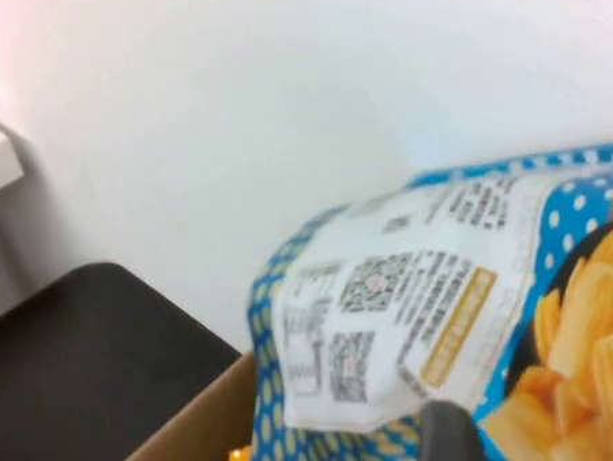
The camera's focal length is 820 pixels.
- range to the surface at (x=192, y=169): 42.2 cm
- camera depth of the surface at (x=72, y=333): 53.3 cm
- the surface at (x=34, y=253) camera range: 67.5 cm
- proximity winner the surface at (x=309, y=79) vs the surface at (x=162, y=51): the surface at (x=309, y=79)
